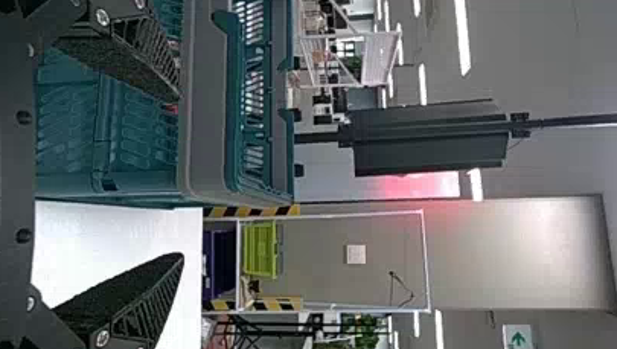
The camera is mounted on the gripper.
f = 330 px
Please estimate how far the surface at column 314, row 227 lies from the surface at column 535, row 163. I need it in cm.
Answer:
198.9
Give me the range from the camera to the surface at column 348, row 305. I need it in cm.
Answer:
213.0
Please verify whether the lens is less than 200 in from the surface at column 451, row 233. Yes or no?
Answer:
yes
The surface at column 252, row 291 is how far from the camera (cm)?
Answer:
205.7
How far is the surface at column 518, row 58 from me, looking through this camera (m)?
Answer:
3.093
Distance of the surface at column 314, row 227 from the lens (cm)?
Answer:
229.5
